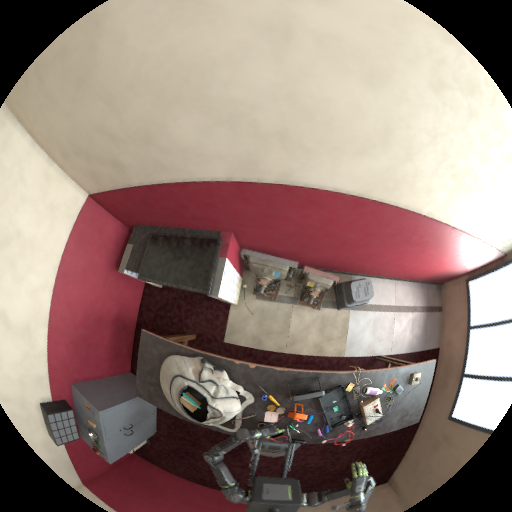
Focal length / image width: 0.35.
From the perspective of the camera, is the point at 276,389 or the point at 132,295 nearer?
the point at 276,389

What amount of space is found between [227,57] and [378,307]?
7.089ft

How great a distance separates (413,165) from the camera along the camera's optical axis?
419 millimetres

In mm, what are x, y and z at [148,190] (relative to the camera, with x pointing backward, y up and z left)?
(-876, 389, 638)

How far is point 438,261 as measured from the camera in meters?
0.972

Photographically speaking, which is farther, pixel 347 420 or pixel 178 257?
pixel 178 257

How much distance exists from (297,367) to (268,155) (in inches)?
66.81

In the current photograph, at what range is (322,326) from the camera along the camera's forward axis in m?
1.545

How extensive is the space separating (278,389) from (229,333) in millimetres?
919

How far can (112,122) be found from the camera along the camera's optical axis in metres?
0.415

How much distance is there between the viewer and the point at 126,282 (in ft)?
5.094

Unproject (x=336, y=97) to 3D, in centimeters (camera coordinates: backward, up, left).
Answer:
(-31.9, 44.1, -22.4)

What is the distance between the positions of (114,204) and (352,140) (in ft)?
5.172

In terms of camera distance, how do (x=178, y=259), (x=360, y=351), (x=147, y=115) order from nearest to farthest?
(x=147, y=115) < (x=178, y=259) < (x=360, y=351)

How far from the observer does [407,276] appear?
1.446 metres

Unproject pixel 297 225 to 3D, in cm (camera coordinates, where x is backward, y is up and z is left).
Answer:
(-101.9, 18.0, -24.4)

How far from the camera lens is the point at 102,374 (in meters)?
1.051

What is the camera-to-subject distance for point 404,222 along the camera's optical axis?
721 millimetres

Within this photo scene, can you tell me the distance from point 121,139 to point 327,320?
6.641ft

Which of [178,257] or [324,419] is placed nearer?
[324,419]

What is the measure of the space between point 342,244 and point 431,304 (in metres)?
1.799

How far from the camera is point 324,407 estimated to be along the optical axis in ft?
2.273

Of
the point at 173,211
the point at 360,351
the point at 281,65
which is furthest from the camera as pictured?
the point at 360,351
